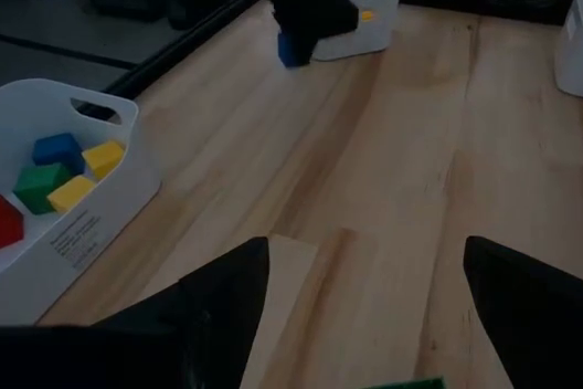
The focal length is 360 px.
Please indicate whether the gripper jaws are to the right or left of the blue cube located at x=56, y=149 in the image.
[1] left
[2] right
[2]
Would the green block located at x=42, y=179 come within reach after the fingertips travel 70 cm straight toward it?
[1] No
[2] Yes
[2]
Would the fingertips stop short of being level with the blue cube located at x=56, y=149 if the gripper moved 10 cm the way it points?
[1] Yes
[2] No
[1]
